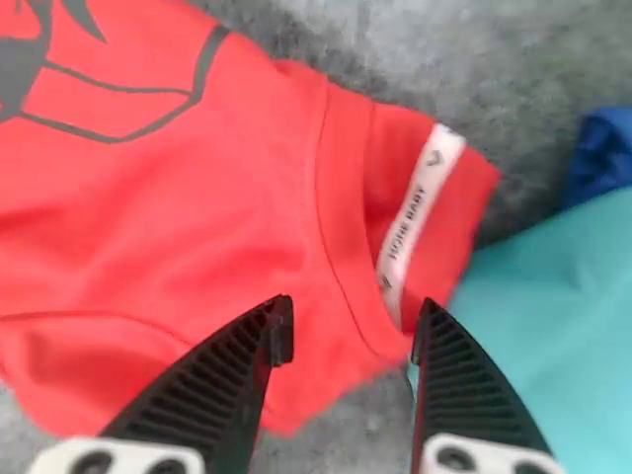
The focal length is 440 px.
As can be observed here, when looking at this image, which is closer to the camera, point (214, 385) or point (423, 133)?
point (214, 385)

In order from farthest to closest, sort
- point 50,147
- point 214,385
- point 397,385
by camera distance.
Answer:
point 397,385, point 50,147, point 214,385

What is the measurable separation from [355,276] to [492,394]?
70mm

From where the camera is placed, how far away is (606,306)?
128mm

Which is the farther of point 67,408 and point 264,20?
point 67,408

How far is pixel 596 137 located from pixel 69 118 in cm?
17.6

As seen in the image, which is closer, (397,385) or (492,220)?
(492,220)

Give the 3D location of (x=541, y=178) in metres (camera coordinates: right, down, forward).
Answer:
(0.081, -0.022, 0.167)

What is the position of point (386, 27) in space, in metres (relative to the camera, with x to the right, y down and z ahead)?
(0.021, -0.070, 0.149)

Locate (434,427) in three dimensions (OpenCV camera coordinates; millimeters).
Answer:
(20, 35, 83)

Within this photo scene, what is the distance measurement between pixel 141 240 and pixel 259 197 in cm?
4.9

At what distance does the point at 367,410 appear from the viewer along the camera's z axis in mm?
209

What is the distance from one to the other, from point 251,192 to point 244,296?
0.04 m

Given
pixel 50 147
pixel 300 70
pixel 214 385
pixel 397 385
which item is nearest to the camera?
pixel 214 385

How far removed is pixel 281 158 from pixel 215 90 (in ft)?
0.10

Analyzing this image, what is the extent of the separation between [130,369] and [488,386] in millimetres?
149

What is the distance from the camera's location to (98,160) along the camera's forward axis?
0.532 ft

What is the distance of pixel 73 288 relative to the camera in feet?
0.58

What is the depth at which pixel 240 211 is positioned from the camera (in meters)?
0.17

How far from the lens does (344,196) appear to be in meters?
0.15

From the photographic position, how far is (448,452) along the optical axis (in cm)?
7.3

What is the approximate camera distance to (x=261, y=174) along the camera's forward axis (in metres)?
0.16

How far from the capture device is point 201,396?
0.292 feet
